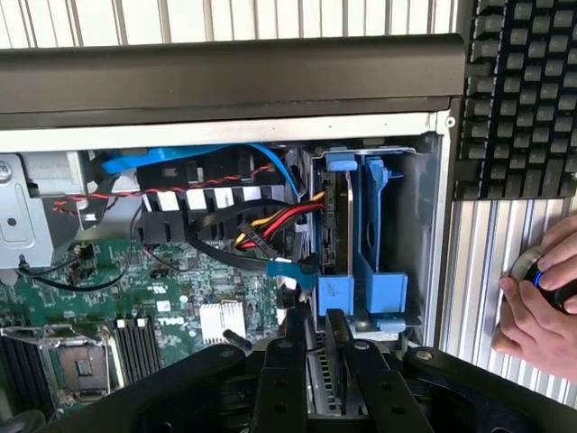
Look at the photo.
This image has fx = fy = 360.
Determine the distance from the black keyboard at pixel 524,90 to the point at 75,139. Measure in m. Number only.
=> 0.352
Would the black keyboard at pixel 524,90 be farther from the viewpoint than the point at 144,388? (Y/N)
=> Y
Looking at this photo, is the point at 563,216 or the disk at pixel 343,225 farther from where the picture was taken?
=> point at 563,216
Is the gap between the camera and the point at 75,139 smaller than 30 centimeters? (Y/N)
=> Y
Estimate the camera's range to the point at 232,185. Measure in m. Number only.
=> 0.255
